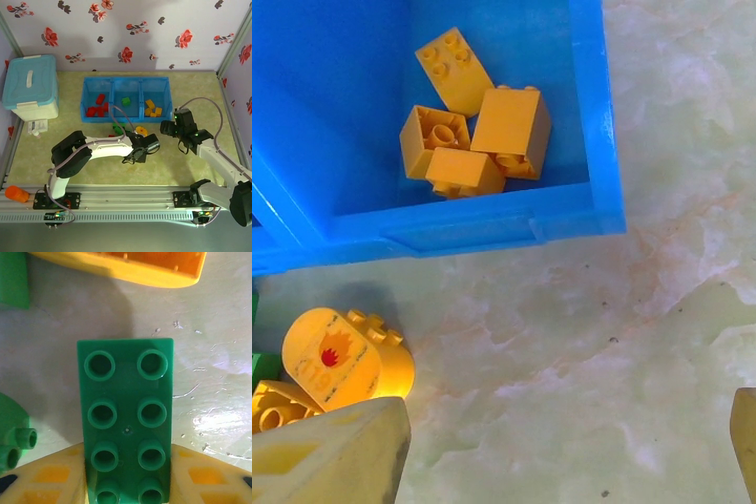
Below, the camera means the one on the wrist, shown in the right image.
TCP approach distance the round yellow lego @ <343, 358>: 0.092 m
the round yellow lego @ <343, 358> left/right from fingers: 0.110 m to the left
